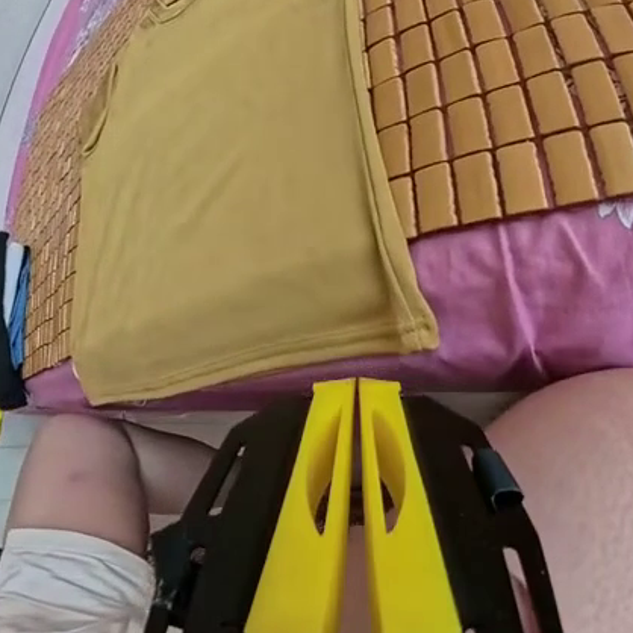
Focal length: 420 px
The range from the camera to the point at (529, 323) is 21.2 cm.
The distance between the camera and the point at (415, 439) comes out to 9.0 cm.
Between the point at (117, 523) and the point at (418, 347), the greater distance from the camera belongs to the point at (117, 523).
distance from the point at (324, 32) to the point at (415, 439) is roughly 35.1 cm
